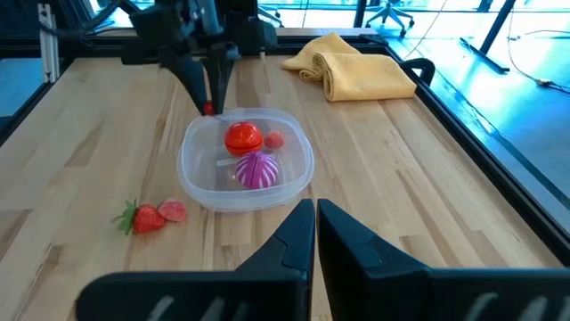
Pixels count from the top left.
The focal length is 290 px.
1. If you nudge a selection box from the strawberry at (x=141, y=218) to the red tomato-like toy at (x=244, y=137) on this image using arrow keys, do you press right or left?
right
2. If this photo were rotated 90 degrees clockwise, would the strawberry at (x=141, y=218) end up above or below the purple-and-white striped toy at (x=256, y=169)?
above
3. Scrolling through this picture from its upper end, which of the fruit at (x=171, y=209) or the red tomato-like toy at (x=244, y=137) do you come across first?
the red tomato-like toy
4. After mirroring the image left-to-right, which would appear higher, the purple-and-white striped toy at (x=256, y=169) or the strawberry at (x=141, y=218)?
the purple-and-white striped toy
